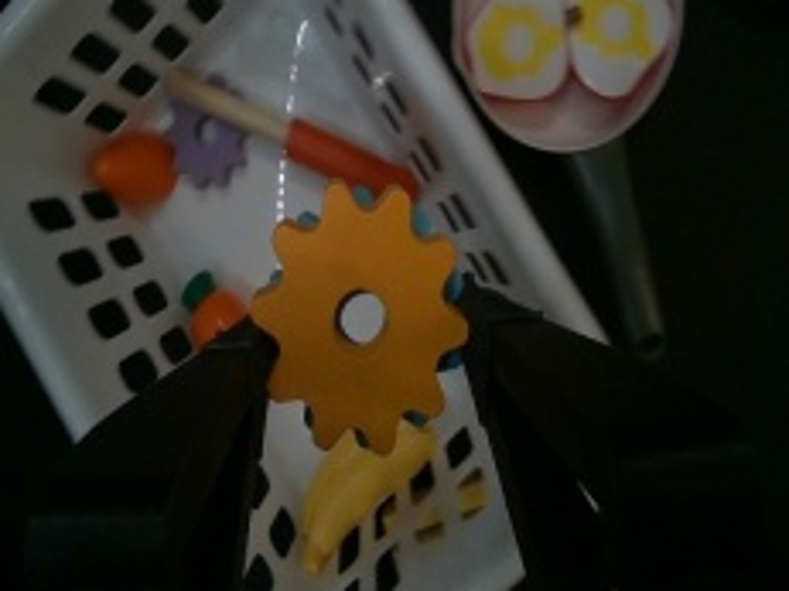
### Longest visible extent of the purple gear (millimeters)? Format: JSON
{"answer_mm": 46}

